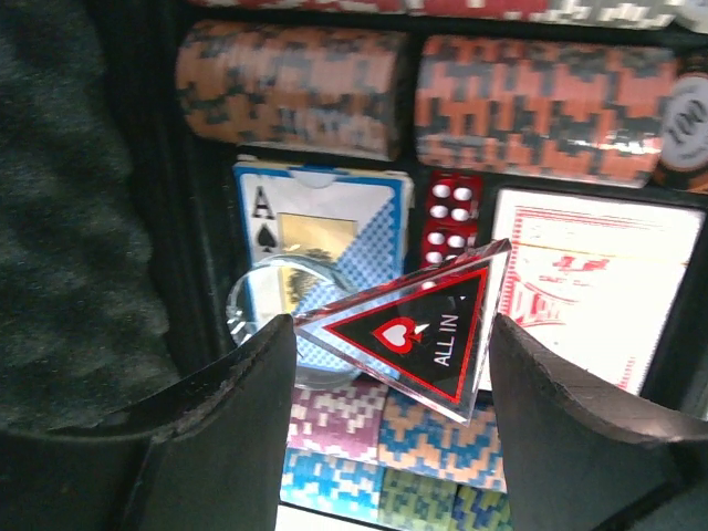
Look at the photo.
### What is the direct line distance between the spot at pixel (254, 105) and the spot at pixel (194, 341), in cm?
They're about 11.3cm apart.

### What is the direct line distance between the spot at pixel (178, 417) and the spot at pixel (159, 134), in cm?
They're about 13.0cm apart.

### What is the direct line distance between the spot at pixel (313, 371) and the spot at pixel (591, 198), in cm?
They're about 10.6cm apart.

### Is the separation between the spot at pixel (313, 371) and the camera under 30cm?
yep

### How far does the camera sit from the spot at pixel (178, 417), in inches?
The spot at pixel (178, 417) sits about 2.9in away.

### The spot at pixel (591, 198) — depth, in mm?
Close to 150mm.

